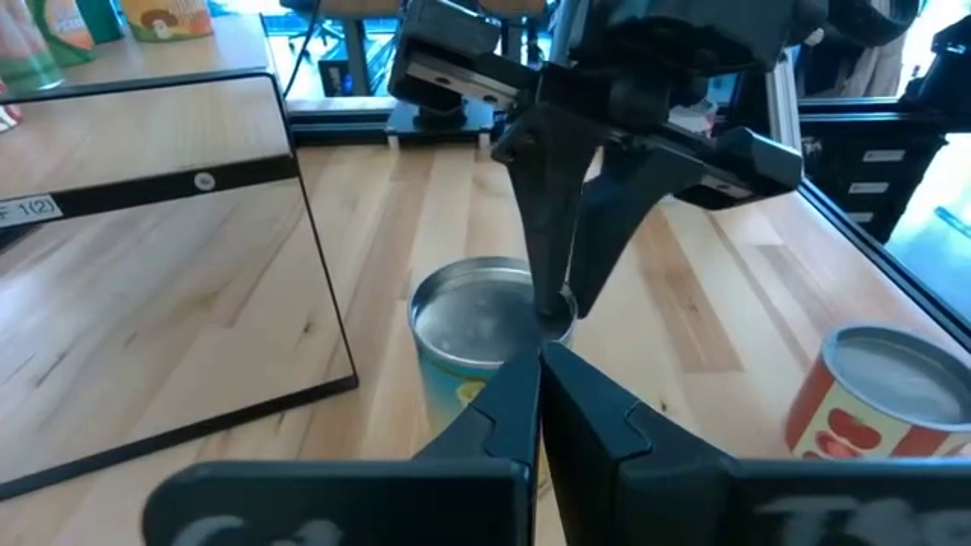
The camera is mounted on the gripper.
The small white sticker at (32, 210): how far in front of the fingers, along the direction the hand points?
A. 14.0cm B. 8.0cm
B
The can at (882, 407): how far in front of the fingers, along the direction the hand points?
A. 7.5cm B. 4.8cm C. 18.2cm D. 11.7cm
A
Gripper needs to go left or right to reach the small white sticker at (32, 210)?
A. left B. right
A
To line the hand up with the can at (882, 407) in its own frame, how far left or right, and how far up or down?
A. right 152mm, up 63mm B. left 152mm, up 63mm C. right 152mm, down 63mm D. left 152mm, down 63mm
C
